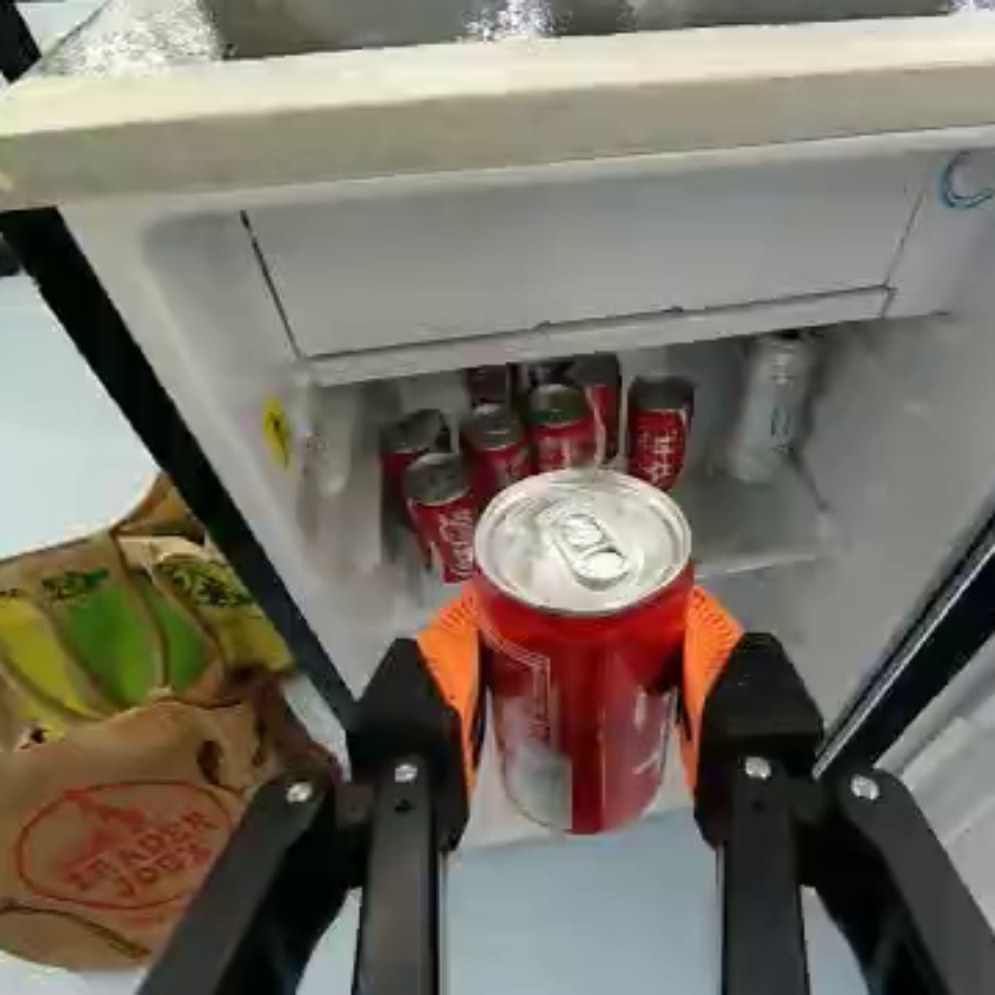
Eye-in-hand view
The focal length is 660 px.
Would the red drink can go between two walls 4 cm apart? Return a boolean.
false
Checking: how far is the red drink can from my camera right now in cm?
16.9 cm
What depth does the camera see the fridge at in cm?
20.1 cm
